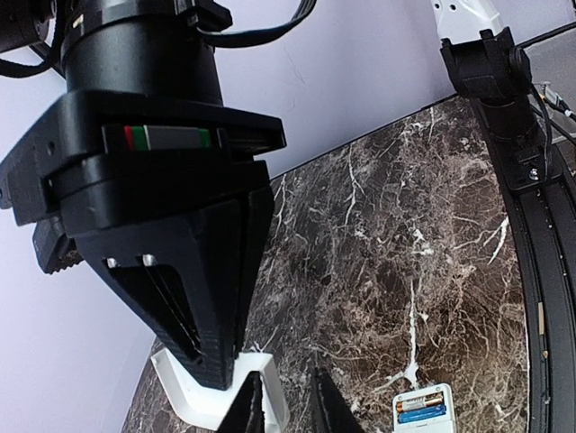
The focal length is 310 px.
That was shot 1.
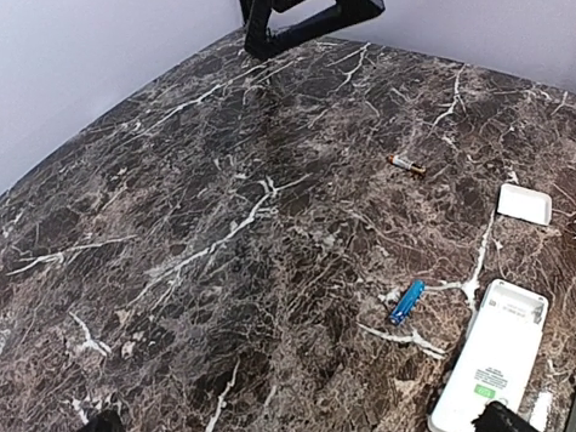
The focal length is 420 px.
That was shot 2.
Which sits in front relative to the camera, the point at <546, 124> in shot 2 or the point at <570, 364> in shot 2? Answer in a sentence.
That would be the point at <570, 364> in shot 2.
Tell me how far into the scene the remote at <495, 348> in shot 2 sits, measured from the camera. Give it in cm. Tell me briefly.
About 26.3 centimetres.
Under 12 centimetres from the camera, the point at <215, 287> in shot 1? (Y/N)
Y.
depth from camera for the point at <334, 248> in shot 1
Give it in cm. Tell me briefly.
Somewhere near 43.3 centimetres.
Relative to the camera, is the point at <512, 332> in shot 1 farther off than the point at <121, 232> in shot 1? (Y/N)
Y.
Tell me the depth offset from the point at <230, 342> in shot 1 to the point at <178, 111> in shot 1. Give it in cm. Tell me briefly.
About -3.2 centimetres.
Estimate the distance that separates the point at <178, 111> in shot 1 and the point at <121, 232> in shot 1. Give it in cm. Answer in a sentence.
My estimate is 4.0 centimetres.
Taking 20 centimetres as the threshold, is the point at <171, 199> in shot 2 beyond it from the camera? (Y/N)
Y.
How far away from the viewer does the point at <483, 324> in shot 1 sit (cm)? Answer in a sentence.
It's 22.7 centimetres away.
